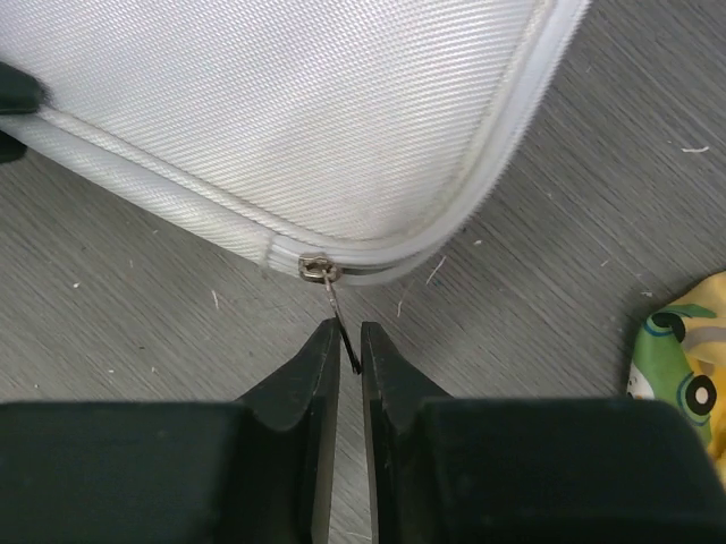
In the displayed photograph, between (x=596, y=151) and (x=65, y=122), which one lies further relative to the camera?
(x=596, y=151)

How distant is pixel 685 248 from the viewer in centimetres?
21.5

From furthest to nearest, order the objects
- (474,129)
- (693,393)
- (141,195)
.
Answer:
(693,393)
(141,195)
(474,129)

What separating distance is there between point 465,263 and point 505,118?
10.9 centimetres

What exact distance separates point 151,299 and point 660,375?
250 millimetres

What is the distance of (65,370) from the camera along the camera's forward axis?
239 millimetres

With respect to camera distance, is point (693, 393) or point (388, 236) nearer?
point (388, 236)

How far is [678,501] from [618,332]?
0.218 metres

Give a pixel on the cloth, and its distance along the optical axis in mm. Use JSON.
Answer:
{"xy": [683, 368], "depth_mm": 201}

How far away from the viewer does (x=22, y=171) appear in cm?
23.3

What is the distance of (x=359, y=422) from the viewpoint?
0.755 feet

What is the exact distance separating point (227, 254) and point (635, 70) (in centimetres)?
21.9

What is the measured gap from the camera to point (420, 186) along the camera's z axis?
0.129 m

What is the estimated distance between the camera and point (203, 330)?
9.15 inches

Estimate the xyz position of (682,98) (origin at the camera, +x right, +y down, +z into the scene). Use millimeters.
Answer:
(156, -86, 211)

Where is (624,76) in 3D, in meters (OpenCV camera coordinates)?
(0.129, -0.097, 0.212)

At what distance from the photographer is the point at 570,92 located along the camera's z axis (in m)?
0.214

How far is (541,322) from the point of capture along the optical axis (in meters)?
0.221
